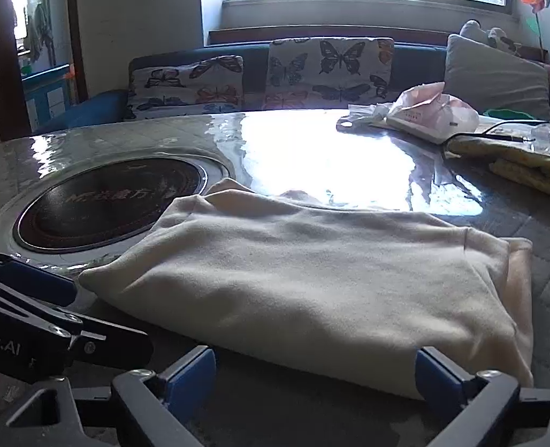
which of pixel (x=473, y=81) and pixel (x=9, y=25) does the camera see from farther away -> pixel (x=9, y=25)
Quick one: depth of pixel (x=452, y=62)? (in feet) -> approx. 5.7 ft
I want to know how far pixel (x=390, y=60) is from the camera. (in feet) -> approx. 5.9 ft
Distance of pixel (x=387, y=323) from the lens? (in feet) -> approx. 0.6 ft
How long would a straight line from pixel (x=387, y=323) to pixel (x=390, y=60) be? (in feet) -> approx. 6.2 ft
How far is pixel (x=473, y=81) from pixel (x=120, y=70)? (in feet) -> approx. 6.4 ft
